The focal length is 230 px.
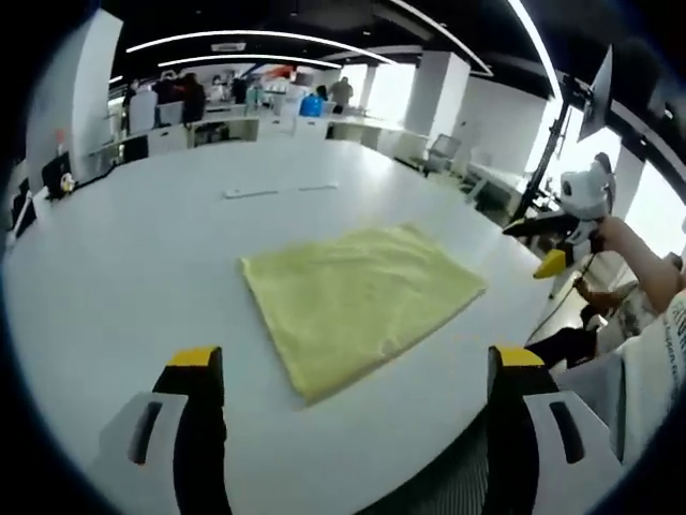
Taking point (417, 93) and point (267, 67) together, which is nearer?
point (417, 93)

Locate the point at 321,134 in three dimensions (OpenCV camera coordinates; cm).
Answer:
(-37.2, -137.1, 236.1)

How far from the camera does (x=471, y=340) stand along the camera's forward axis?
0.269 meters

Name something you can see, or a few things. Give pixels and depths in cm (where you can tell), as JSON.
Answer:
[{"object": "white table", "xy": [118, 279]}, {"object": "pale yellow garment", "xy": [359, 299], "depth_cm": 29.5}]

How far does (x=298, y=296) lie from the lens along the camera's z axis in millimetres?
276

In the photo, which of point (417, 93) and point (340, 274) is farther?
point (417, 93)

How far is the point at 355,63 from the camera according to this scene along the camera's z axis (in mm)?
5066

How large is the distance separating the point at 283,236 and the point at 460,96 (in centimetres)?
505.7

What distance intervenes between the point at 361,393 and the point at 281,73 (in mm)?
7040

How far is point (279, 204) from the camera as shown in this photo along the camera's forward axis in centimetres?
45.9

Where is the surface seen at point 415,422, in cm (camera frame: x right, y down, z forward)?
(6.2, 16.8, 17.6)

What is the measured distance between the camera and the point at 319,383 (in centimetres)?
19.6

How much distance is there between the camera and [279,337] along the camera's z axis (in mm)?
226

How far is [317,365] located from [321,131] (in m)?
2.636

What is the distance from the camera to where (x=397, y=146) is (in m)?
3.131

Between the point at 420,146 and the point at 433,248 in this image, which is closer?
the point at 433,248

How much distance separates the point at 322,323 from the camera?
25.4 cm

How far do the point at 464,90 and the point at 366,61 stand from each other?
3.027 meters
